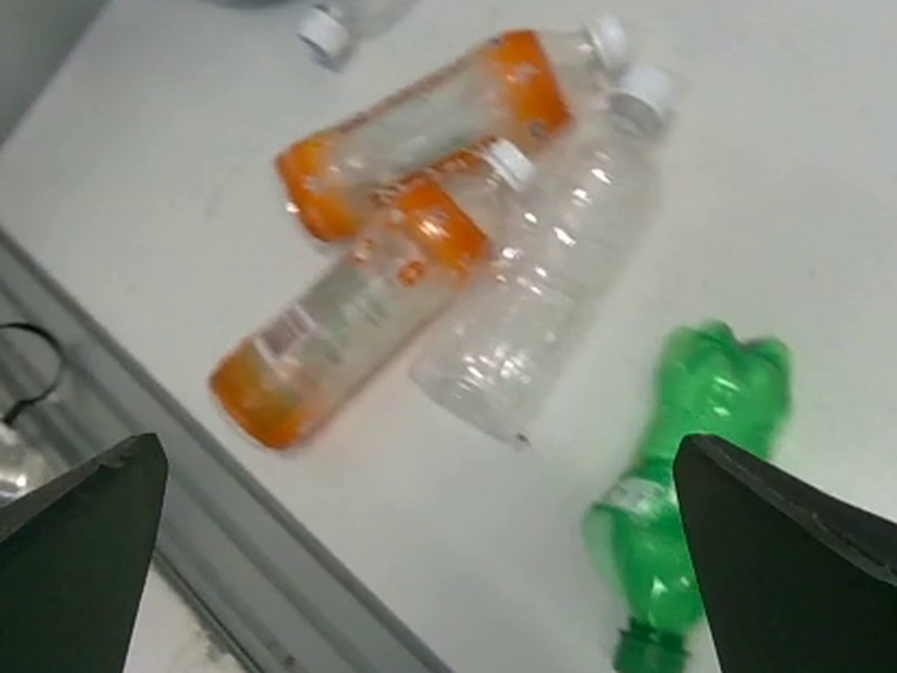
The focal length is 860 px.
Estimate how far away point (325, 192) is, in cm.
50.2
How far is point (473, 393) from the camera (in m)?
0.476
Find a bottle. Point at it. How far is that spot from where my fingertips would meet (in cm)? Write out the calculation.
Where the fingertips would meet: at (417, 454), depth ~ 14.9 cm
Bottle: at (284, 380), depth ~ 46.6 cm
Forward = object depth - fingertip depth = 46.6 - 14.9 = 31.7 cm
Right of the fingertips ~ -7.7 cm
Down from the fingertips ~ 1.0 cm
Distance = sqrt(forward**2 + right**2 + down**2) = sqrt(31.7**2 + (-7.7)**2 + 1.0**2) = 32.6 cm
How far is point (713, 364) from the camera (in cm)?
38.4
